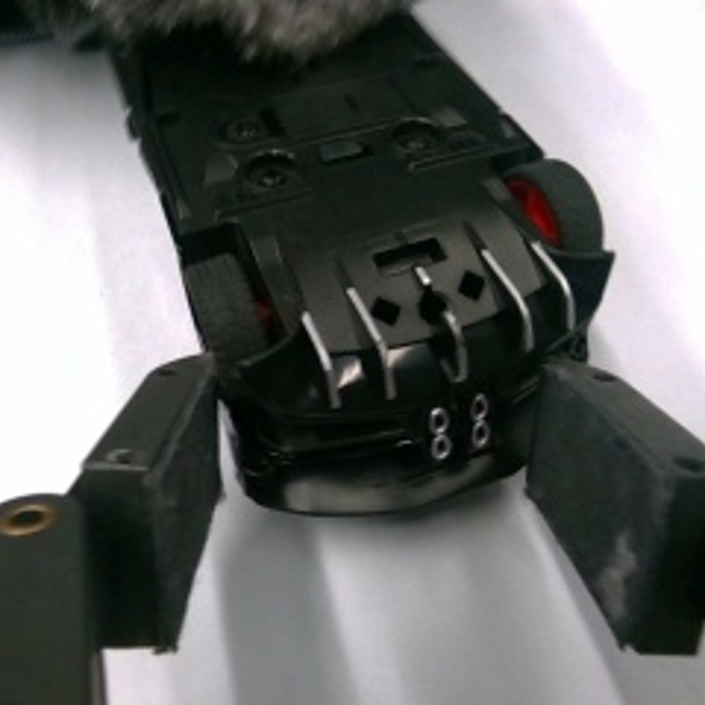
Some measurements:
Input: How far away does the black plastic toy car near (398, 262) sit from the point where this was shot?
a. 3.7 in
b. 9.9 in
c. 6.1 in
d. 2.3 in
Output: a
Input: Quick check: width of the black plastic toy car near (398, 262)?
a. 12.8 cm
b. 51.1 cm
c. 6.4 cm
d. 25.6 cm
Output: c
